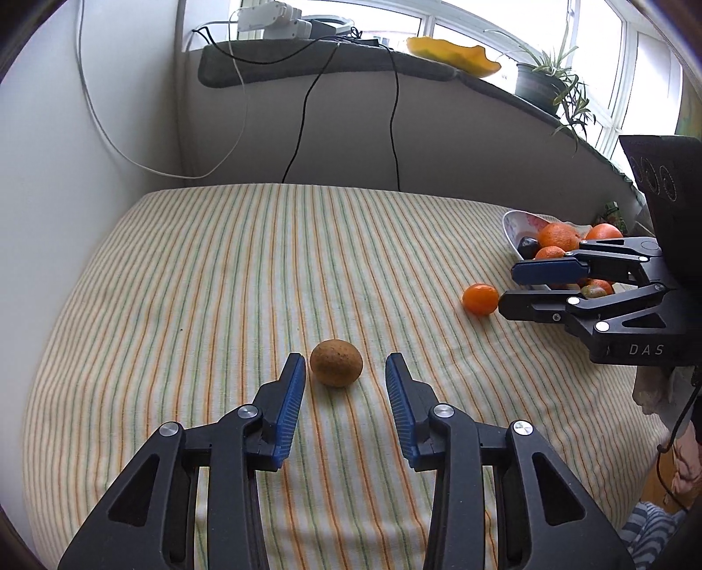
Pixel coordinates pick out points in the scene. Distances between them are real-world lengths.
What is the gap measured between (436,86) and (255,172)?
354 millimetres

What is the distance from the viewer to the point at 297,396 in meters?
0.098

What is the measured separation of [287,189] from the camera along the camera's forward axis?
28.4 cm

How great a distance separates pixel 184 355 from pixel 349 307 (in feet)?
0.366

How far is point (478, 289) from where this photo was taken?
0.605 ft

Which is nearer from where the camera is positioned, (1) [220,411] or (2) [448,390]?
(1) [220,411]

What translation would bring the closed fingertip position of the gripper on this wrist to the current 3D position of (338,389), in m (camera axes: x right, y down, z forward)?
(-0.003, 0.018, 0.008)

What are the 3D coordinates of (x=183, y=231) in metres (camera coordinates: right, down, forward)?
(-0.151, -0.055, 0.214)

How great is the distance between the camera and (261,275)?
19.0 cm

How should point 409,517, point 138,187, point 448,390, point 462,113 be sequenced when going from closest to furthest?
1. point 409,517
2. point 448,390
3. point 138,187
4. point 462,113

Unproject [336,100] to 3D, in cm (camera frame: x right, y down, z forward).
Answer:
(-1.5, -30.4, 35.2)

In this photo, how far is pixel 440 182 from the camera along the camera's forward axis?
1.622 feet

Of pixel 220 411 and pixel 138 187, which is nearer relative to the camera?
pixel 220 411

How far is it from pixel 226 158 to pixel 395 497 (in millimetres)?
495

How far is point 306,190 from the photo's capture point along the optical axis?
286 mm

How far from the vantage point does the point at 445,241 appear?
0.833 feet

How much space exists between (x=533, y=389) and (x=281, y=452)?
17.0cm

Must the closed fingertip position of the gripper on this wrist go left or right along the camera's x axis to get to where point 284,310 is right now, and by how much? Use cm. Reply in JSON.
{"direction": "left", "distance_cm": 4.0}

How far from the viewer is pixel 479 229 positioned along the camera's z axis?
0.285 metres

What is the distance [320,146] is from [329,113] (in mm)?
61

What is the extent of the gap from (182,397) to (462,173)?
1.887 ft

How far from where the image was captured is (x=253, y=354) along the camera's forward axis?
0.478 feet

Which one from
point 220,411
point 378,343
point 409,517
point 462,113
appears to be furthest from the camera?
point 462,113

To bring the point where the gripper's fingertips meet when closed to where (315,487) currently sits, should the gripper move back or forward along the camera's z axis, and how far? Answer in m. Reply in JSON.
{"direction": "back", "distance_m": 0.030}

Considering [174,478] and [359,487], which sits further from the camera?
[359,487]

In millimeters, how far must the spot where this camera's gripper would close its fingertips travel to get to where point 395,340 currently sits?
49

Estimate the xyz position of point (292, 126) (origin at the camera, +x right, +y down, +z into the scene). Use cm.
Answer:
(-8.6, -26.6, 37.4)
